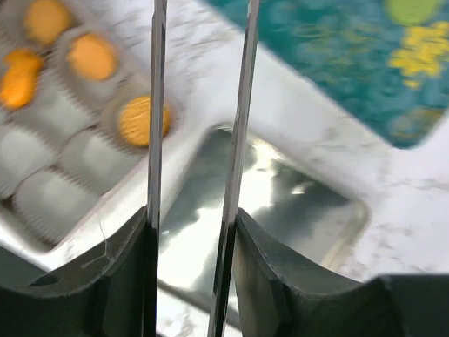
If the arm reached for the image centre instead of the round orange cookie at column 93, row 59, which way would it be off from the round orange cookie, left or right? Right.
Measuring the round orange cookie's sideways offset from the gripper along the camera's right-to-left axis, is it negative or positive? Positive.
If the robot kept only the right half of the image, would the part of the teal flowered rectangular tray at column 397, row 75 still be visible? Yes.
